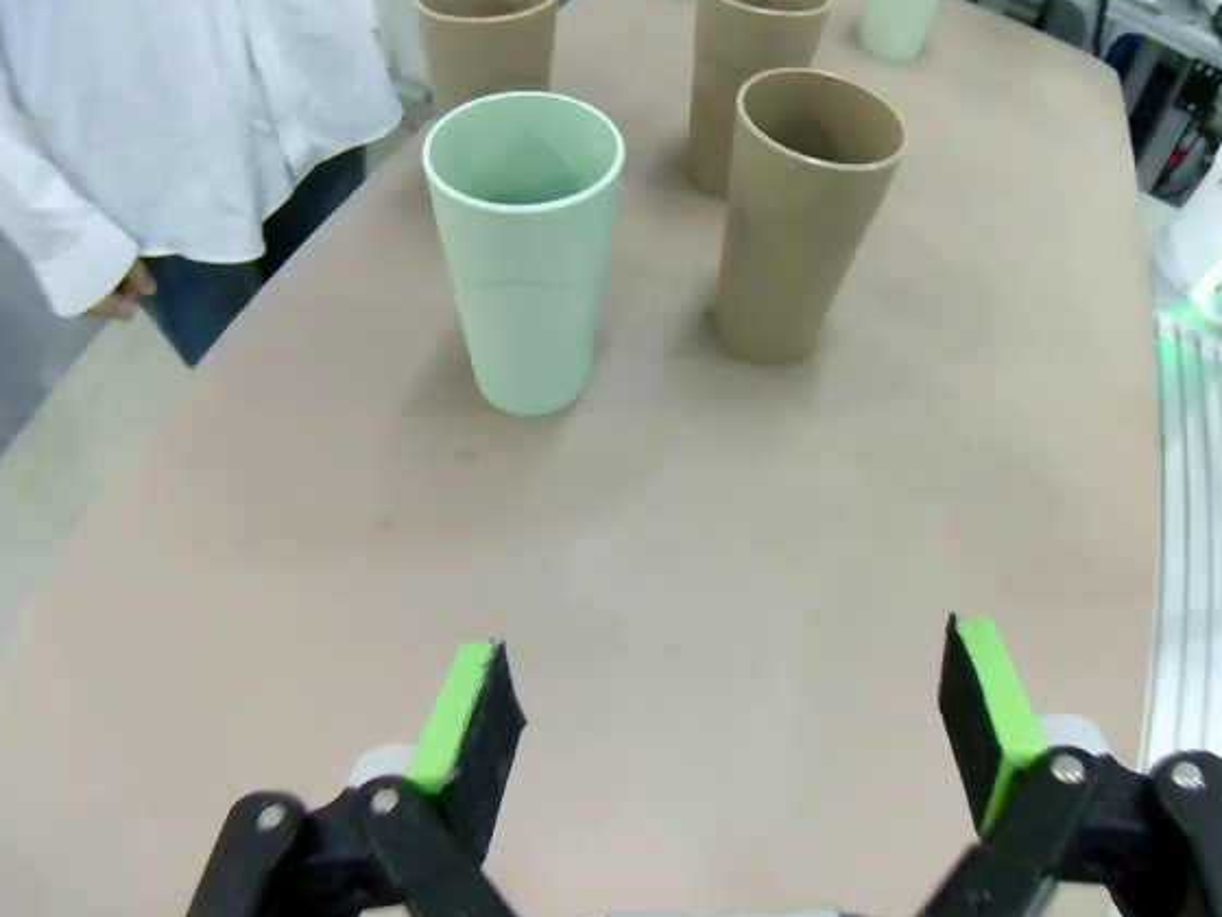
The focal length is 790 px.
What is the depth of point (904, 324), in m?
0.513
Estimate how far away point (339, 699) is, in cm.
34.0
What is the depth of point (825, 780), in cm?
34.0
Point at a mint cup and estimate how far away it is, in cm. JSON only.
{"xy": [526, 247], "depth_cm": 32.6}
